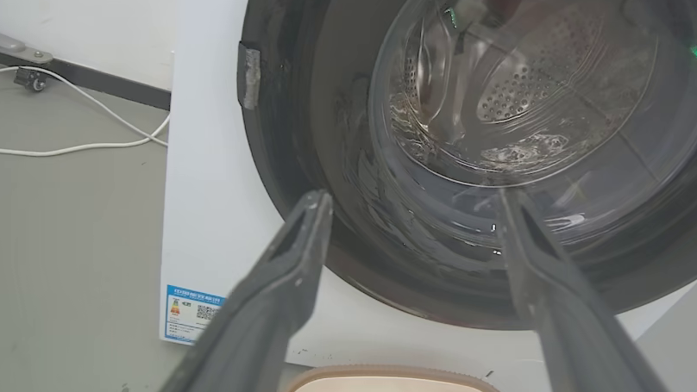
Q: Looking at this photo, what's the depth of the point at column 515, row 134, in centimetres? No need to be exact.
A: ~42 centimetres.
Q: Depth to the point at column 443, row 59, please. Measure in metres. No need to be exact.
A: ~0.37 metres.
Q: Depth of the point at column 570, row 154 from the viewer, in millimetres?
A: ~424 millimetres.
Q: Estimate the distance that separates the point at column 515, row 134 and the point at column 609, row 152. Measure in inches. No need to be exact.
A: ~4 inches.
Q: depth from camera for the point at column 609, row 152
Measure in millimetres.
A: ~403 millimetres.
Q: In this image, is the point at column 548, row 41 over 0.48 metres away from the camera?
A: No.
